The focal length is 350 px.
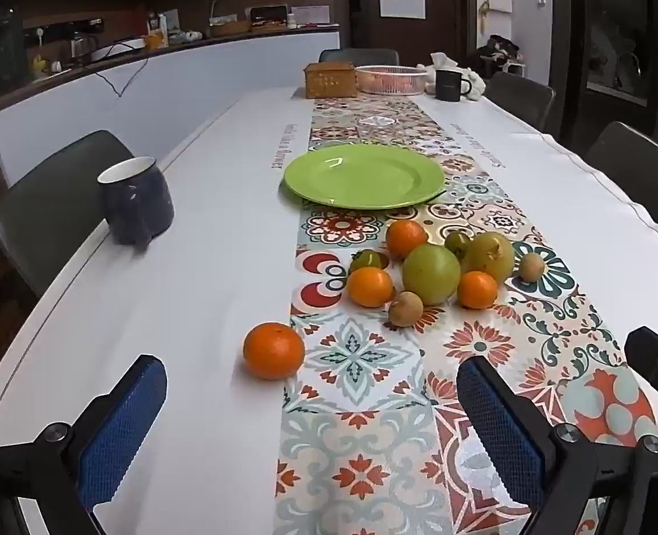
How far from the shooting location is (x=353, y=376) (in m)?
0.237

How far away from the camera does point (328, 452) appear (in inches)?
7.56

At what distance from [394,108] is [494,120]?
27.2 cm

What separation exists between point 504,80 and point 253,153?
2.959ft

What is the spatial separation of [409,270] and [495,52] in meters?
2.320

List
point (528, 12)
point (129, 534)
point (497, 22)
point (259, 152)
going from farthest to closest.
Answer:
point (497, 22) → point (528, 12) → point (259, 152) → point (129, 534)

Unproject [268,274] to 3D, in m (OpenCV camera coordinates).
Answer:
(-0.057, 0.006, 0.330)

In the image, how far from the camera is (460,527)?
146 mm

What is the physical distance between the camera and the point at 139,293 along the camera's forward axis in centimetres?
31.1

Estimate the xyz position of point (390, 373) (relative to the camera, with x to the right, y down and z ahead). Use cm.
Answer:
(4.4, 7.4, 23.7)

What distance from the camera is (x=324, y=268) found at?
0.334m

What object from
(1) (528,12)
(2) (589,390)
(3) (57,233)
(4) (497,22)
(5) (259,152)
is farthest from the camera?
(4) (497,22)

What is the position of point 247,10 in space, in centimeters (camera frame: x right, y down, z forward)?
(-50.9, -166.6, 180.4)

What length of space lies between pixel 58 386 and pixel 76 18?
191.1cm

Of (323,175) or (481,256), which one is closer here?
(481,256)

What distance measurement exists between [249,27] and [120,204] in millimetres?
2020

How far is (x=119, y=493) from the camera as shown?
159 millimetres

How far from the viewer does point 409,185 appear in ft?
1.495

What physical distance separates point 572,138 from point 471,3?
1125 mm

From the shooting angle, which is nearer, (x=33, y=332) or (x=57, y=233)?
(x=33, y=332)

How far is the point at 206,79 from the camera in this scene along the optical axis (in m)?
1.850

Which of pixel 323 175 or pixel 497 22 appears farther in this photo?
pixel 497 22

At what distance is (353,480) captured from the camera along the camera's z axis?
0.177 meters
